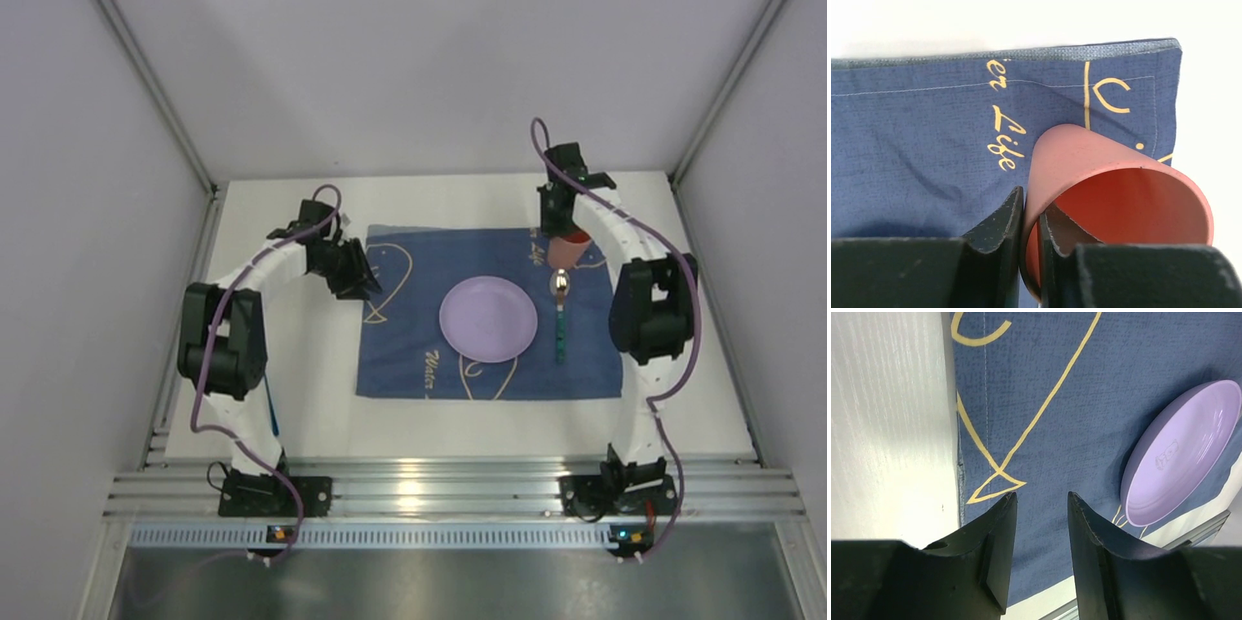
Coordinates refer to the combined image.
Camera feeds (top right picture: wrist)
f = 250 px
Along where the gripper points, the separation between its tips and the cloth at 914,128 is 0.073 metres.
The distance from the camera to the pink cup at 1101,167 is 0.104 metres.
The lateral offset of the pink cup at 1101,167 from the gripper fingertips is 0.030 metres right.
